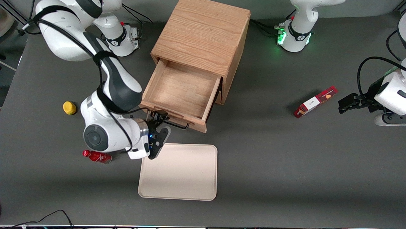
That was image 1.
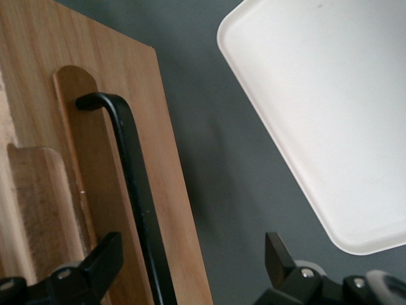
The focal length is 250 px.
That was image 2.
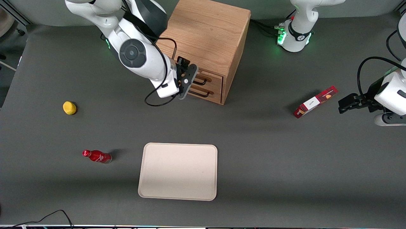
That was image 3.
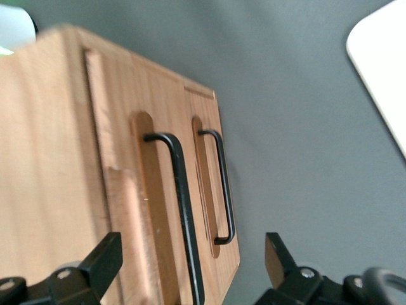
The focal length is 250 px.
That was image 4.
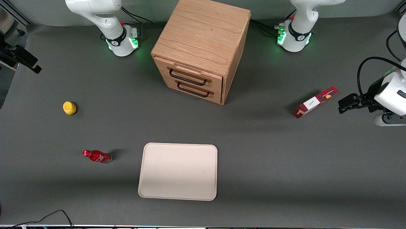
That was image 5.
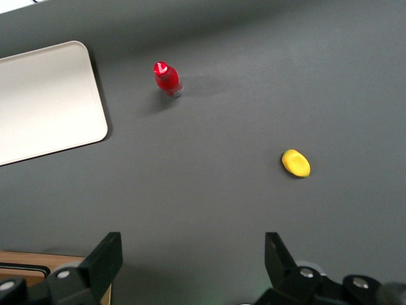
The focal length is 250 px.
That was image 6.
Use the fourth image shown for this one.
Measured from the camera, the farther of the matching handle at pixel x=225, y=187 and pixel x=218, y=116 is pixel x=218, y=116.
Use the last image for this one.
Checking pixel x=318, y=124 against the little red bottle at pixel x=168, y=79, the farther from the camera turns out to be pixel x=318, y=124.
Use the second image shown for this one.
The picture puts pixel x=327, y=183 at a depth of 33.9 cm.
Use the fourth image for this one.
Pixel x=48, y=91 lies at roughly 16.6 cm from the camera.
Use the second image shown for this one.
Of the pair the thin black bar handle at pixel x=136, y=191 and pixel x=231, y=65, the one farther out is pixel x=231, y=65.
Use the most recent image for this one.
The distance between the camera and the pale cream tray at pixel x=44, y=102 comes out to 65.5 cm.
